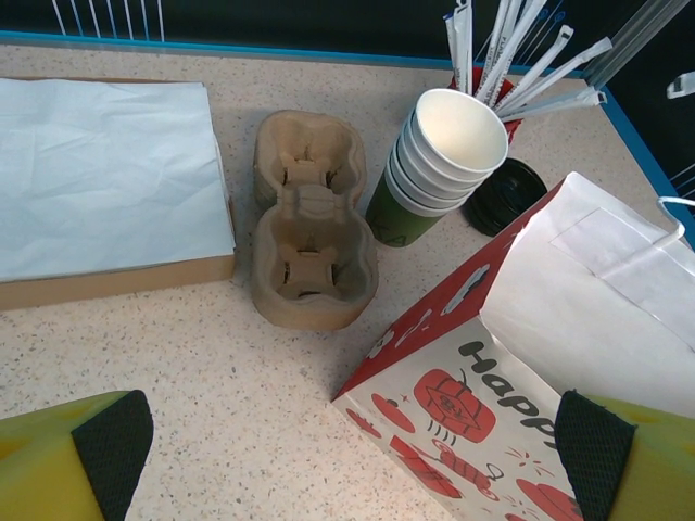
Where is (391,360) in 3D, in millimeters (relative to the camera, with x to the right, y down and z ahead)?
(27, 62, 261)

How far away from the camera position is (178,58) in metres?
0.529

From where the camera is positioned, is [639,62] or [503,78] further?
[639,62]

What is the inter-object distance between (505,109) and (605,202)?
321 millimetres

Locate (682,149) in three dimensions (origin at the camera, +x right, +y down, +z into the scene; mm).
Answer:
(571, -189, 712)

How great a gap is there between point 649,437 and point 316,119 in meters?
0.405

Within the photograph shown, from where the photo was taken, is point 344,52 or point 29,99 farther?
point 344,52

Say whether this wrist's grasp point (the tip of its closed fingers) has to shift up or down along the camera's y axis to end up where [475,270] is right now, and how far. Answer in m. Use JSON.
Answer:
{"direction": "up", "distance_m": 0.028}

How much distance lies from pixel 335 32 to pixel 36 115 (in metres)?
0.402

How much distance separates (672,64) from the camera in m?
0.711

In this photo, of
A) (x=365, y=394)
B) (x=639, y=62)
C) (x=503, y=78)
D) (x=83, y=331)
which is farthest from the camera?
(x=639, y=62)

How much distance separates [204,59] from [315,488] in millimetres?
514

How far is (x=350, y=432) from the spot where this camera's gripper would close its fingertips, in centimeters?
31.8

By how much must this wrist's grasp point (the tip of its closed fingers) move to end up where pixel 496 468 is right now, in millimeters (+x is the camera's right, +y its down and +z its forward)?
(84, 84, 145)

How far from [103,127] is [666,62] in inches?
34.30

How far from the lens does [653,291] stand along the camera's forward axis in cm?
24.8

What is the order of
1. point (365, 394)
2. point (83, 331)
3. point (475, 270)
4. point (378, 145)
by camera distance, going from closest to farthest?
point (475, 270), point (365, 394), point (83, 331), point (378, 145)

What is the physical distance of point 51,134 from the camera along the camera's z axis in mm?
369

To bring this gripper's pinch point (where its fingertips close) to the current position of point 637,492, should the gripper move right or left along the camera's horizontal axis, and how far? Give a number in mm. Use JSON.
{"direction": "right", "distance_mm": 46}

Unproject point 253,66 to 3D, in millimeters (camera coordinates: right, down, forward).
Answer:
(-125, -257, 558)

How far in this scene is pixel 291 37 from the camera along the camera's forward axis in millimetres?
595

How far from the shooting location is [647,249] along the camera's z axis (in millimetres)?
235

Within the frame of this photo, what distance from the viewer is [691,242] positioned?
667mm

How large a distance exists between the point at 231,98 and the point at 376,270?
0.311m

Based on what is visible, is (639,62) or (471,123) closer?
(471,123)

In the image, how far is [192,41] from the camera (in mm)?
558

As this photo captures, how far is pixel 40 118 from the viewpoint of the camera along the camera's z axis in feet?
1.219
